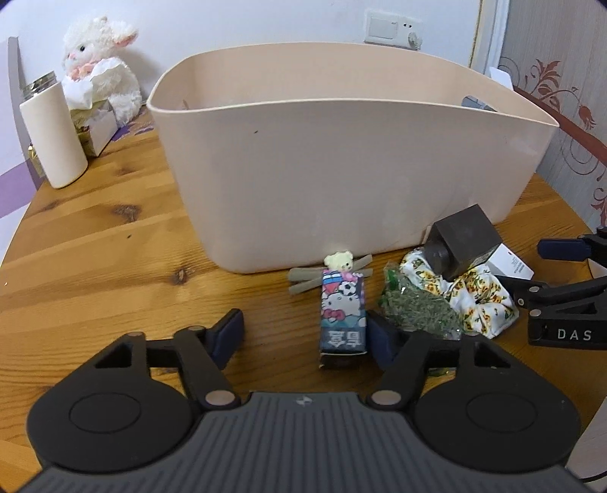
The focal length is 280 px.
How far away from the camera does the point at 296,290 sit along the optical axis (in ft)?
0.58

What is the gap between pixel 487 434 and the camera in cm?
4.0

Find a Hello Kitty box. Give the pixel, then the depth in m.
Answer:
(343, 315), 0.148 m

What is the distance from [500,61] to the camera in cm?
59.3

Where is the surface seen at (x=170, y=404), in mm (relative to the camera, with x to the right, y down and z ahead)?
(-32, 37, 53)

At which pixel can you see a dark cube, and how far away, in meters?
(465, 239), 0.160 meters

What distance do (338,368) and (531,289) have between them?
0.434 ft

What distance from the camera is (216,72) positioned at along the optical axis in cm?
23.8

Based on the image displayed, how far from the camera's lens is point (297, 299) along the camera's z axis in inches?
7.16

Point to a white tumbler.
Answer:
(53,133)

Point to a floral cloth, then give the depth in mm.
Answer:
[482, 300], 167 mm

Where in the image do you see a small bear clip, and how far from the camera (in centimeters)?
(338, 262), 17.5 centimeters

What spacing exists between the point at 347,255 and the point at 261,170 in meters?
0.08

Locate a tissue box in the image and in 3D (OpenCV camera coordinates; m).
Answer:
(97, 129), at (-0.315, -0.178, 0.315)

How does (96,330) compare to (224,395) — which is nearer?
(224,395)

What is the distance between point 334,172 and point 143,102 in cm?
56.3

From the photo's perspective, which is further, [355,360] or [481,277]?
[481,277]

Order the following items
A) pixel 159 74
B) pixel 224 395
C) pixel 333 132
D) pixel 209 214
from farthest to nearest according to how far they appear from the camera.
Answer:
1. pixel 159 74
2. pixel 209 214
3. pixel 333 132
4. pixel 224 395

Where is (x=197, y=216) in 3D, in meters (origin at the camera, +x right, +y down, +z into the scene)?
(-0.059, -0.017, 0.145)

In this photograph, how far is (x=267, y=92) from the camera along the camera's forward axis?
0.28 metres

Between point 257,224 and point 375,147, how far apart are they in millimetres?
72

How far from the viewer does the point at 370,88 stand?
11.62 inches

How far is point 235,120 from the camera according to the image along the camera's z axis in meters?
0.10
